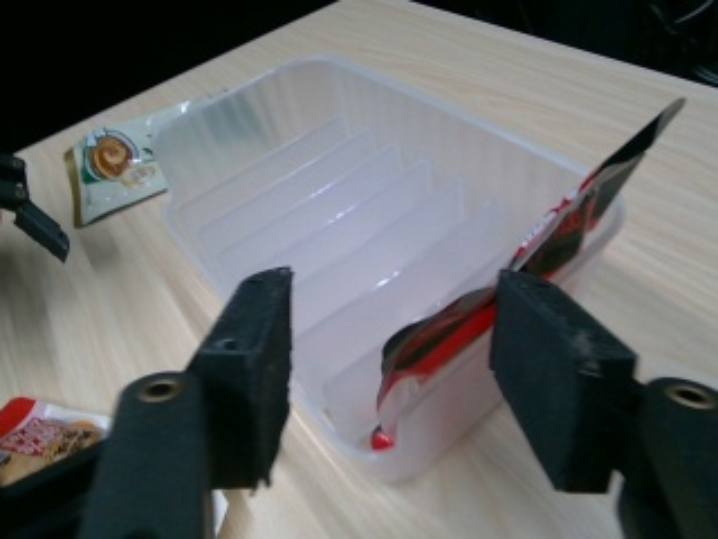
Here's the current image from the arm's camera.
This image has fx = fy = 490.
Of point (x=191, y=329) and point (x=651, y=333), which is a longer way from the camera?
point (x=191, y=329)
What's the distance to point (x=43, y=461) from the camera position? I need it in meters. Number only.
0.235
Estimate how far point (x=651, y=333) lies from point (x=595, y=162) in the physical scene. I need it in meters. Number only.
0.142
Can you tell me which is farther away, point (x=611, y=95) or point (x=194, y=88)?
point (x=194, y=88)
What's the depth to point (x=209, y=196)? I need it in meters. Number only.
0.286
